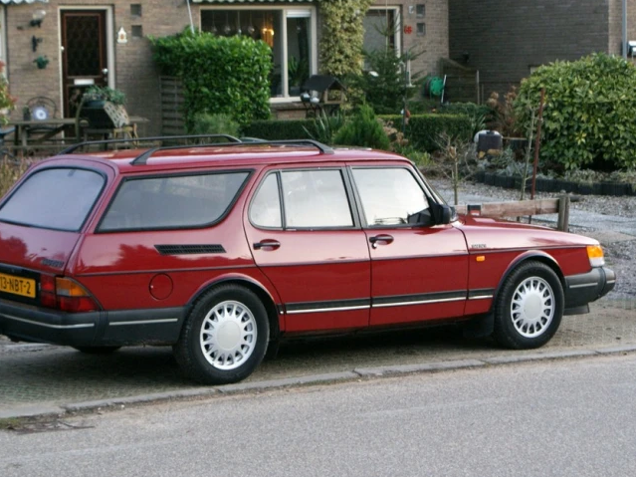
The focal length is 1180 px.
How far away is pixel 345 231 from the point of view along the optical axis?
8.31 metres

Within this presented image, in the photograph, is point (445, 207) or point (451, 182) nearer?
point (445, 207)

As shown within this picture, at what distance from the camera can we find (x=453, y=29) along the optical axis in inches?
1142

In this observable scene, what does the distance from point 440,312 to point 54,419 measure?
304cm

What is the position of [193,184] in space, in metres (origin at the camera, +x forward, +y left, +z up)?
(7.86, 0.83, 0.36)

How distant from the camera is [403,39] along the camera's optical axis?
25.8 meters

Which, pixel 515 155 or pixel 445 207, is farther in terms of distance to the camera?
pixel 515 155

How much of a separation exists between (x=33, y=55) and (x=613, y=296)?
42.0 ft

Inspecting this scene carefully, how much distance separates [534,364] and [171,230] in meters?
2.93

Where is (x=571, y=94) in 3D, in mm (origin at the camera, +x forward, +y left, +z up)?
(19700, -4217, 2398)

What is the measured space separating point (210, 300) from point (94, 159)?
1252mm

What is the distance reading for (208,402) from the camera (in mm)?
7439

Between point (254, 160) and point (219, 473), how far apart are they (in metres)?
2.79

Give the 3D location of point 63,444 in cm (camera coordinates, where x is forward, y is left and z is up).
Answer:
(643, 139, -112)

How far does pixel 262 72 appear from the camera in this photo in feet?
71.1

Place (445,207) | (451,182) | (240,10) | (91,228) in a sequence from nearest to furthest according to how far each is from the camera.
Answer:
(91,228) → (445,207) → (451,182) → (240,10)

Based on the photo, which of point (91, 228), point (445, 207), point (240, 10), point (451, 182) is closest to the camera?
point (91, 228)

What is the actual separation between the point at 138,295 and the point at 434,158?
14263 mm

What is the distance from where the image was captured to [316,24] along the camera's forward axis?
24376 millimetres

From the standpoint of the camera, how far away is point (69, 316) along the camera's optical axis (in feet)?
23.8

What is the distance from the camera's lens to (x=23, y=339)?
7509 millimetres

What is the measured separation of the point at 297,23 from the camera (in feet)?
80.1

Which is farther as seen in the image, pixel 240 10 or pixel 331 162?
pixel 240 10
